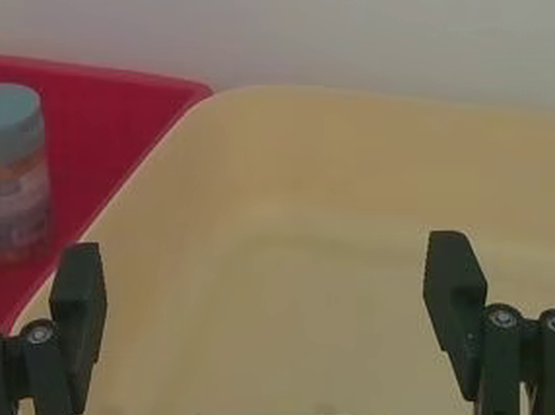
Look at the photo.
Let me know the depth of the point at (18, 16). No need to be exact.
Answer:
47cm
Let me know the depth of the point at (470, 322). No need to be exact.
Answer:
16cm
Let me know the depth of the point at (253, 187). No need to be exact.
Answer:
42cm
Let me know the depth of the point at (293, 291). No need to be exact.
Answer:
38cm
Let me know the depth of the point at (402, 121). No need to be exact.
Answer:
40cm
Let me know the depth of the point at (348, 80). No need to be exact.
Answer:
44cm
